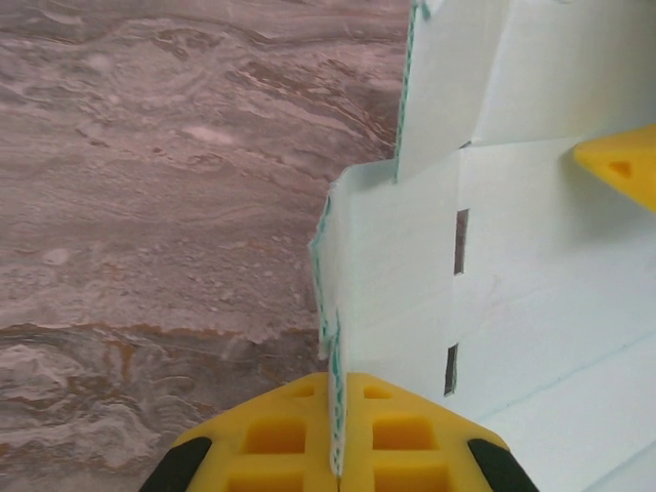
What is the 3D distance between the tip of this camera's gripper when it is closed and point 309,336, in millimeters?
93

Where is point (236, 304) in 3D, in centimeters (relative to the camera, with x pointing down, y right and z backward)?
(2.7, -4.5, -18.9)

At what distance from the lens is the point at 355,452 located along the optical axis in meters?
0.059

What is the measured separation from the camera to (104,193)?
21.6 centimetres

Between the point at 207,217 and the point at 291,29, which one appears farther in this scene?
the point at 291,29

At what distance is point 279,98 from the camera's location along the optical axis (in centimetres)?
29.3

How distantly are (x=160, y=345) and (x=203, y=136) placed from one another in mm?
141

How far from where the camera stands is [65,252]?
0.626ft

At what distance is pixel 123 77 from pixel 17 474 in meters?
0.247

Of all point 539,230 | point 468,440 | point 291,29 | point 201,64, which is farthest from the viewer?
point 291,29

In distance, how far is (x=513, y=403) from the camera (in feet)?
0.515

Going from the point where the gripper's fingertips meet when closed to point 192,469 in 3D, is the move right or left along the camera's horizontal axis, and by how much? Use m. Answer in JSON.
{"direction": "left", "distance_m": 0.021}

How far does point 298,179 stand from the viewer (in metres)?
0.245

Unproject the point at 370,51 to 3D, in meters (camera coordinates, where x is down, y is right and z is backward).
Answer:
(-0.174, 0.033, -0.357)

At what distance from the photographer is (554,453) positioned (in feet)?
0.535

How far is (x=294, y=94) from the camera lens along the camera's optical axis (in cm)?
29.9

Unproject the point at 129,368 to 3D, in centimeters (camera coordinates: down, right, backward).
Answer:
(5.0, -8.3, -16.4)

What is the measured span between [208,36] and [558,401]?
0.351 metres

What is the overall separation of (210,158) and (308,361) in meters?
0.139

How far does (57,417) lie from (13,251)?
0.086 metres

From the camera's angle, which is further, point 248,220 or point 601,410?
point 248,220

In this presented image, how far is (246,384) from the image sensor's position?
0.549 ft

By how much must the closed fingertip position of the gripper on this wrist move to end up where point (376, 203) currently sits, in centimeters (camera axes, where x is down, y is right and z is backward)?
(-4.6, 1.0, -0.8)

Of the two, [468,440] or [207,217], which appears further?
[207,217]

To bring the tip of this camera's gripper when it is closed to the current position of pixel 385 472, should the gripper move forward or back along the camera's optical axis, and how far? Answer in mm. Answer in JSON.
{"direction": "back", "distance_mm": 36}

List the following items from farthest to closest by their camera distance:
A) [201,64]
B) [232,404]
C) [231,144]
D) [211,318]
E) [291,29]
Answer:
[291,29] → [201,64] → [231,144] → [211,318] → [232,404]

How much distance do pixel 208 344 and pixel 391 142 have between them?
0.601ft
